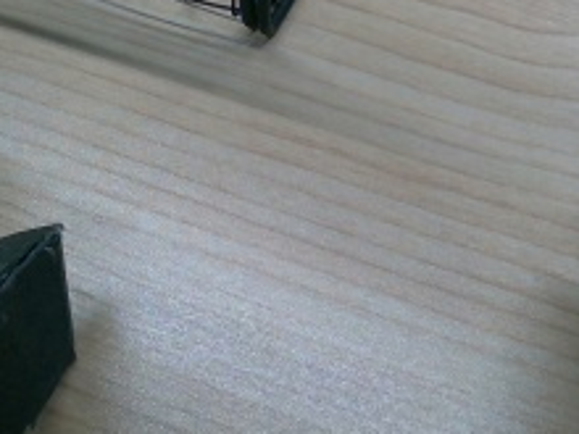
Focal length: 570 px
The surface at <538, 319> is at a depth of 10.1 cm.
The difference in camera distance, the surface at <185, 93> minus the surface at <48, 306>, is 4.5 cm.
The distance of the surface at <296, 330> from the surface at <503, 245> is about 4.2 cm.
In the comparison between the surface at <43, 238> and the surface at <503, 245>, the closer to the camera is the surface at <43, 238>.
The surface at <125, 406> appears at a camera distance of 9.4 cm.
